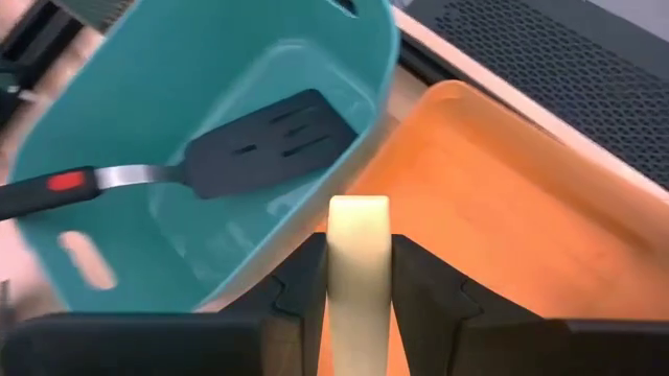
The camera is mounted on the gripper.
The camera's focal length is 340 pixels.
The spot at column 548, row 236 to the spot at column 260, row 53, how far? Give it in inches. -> 11.6 in
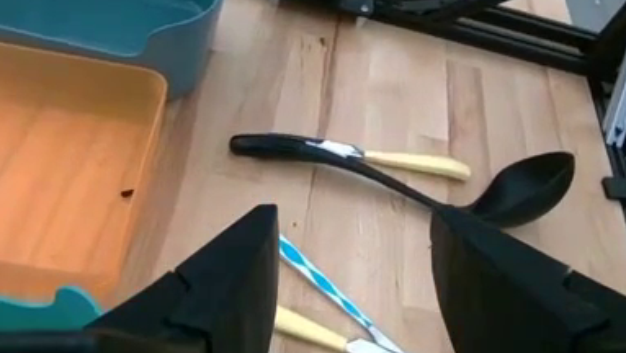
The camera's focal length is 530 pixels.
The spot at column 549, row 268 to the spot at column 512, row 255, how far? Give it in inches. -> 0.2 in
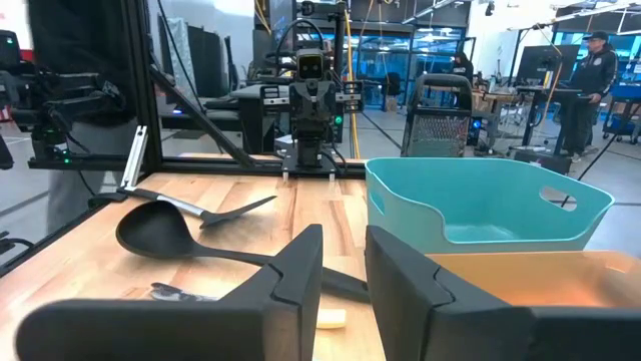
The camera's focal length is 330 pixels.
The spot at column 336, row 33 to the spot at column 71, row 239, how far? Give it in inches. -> 53.8 in
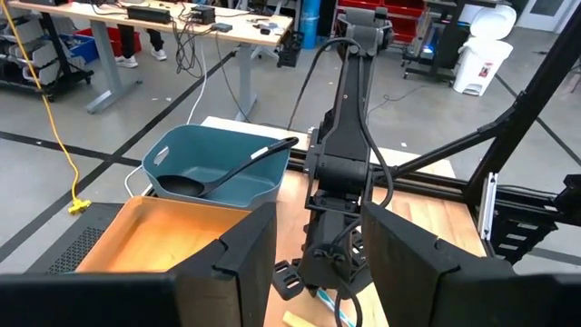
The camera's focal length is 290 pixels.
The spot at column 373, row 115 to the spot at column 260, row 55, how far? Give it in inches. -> 73.4 in
